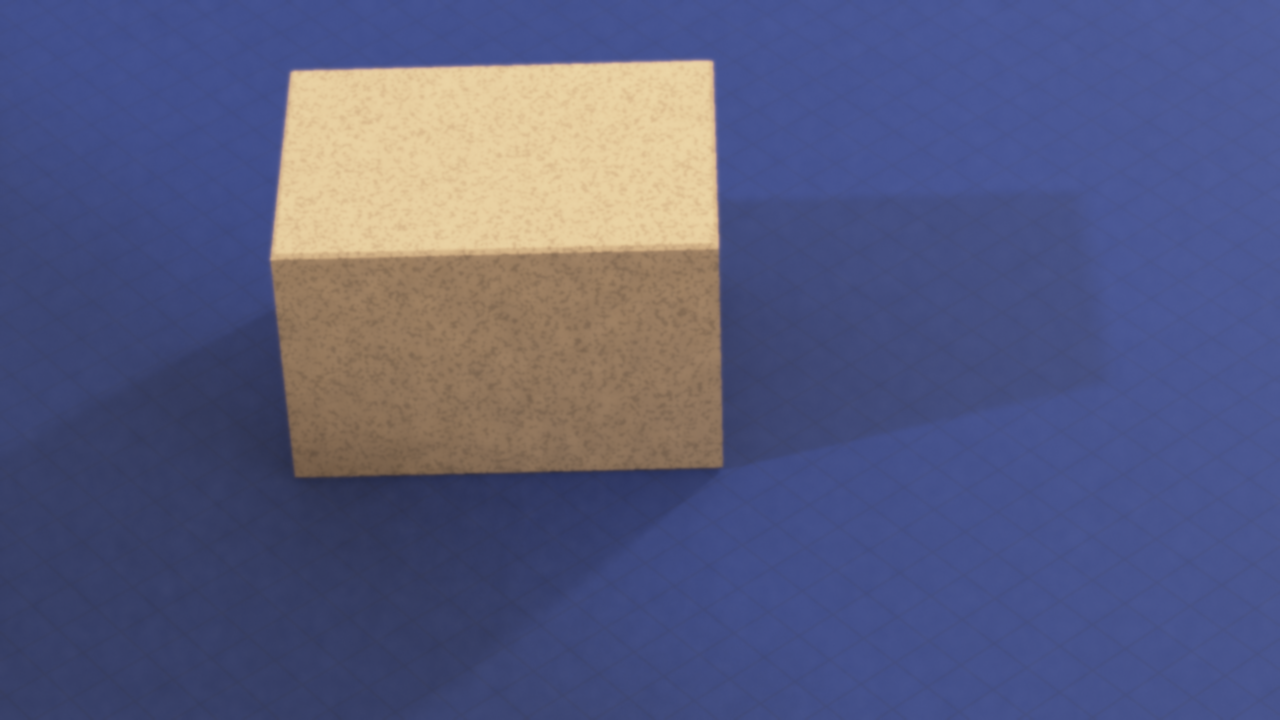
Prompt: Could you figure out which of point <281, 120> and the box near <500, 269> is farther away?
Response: point <281, 120>

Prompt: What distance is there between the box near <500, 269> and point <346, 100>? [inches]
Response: 2.3

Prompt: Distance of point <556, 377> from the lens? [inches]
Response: 29.8

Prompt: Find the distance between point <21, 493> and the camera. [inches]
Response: 30.4

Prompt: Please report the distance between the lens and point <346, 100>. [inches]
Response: 30.5

